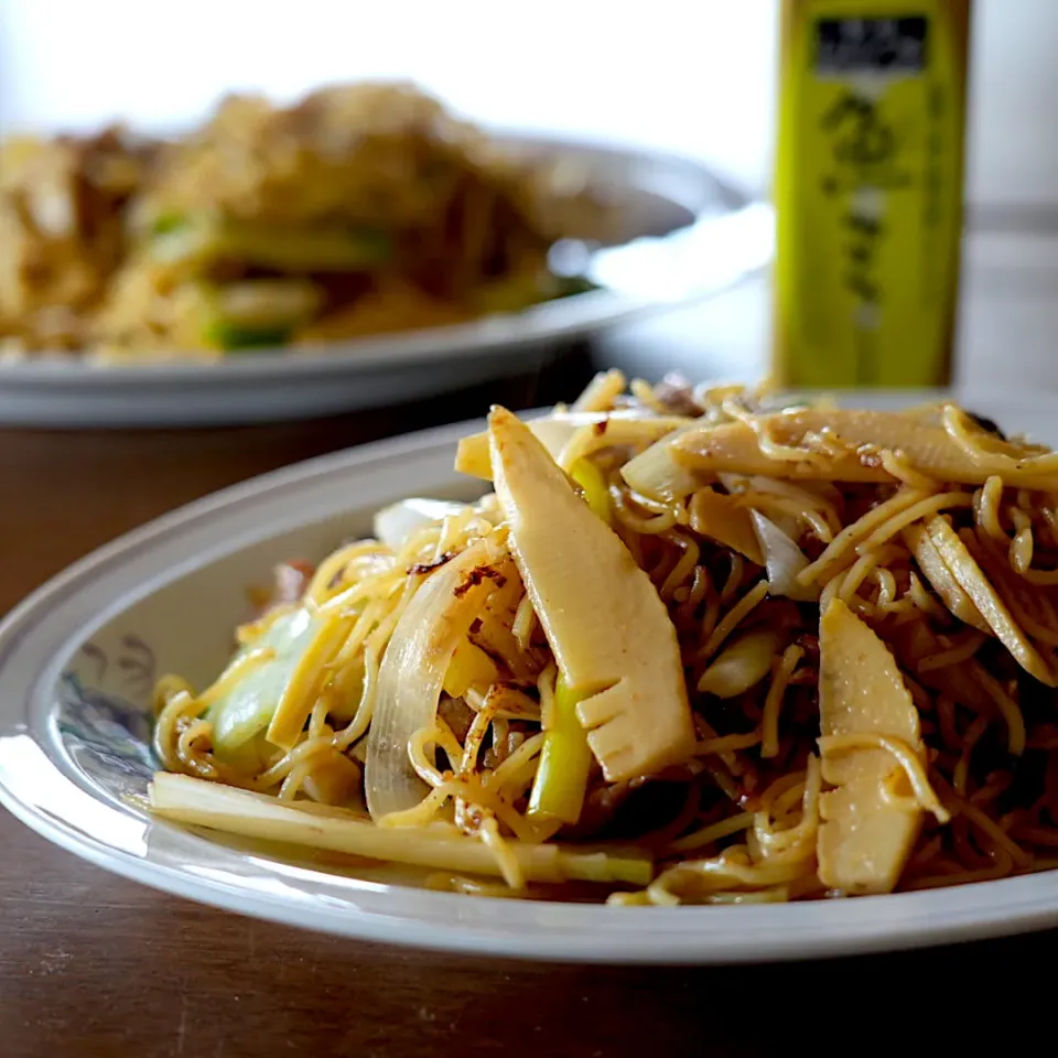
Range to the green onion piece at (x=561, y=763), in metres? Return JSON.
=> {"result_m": 0.362}
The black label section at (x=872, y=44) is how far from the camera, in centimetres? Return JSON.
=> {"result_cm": 58.9}
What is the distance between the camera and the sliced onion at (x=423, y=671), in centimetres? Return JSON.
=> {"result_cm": 37.7}
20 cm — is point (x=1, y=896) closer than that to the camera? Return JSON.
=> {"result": false}
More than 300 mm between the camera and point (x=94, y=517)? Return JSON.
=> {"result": true}
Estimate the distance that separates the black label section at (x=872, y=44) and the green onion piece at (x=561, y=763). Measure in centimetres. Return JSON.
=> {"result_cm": 29.9}
